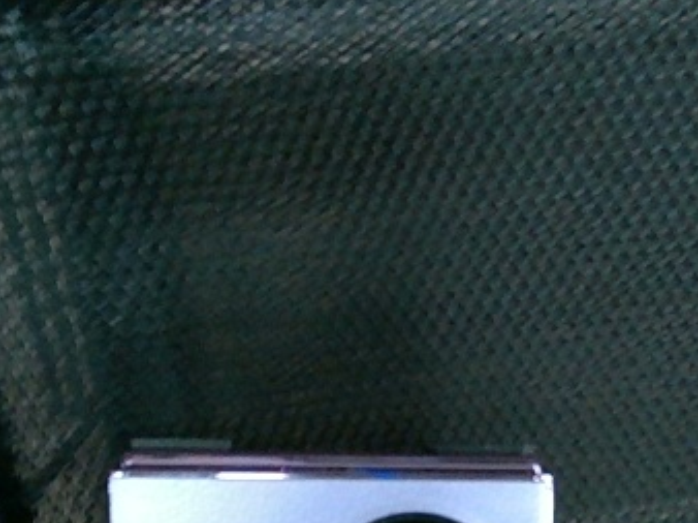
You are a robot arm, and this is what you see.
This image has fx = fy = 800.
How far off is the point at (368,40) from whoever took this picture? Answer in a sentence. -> The camera's distance to the point at (368,40) comes out to 250 millimeters.
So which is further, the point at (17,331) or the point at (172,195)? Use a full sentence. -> Of the point at (17,331) and the point at (172,195), the one farther from the camera is the point at (172,195).
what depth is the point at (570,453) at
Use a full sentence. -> Measured from the camera, the point at (570,453) is 286 millimeters away.
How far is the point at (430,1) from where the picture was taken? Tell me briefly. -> The point at (430,1) is at a depth of 248 millimeters.
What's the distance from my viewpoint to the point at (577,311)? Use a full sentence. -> In camera coordinates, the point at (577,311) has a depth of 273 millimeters.
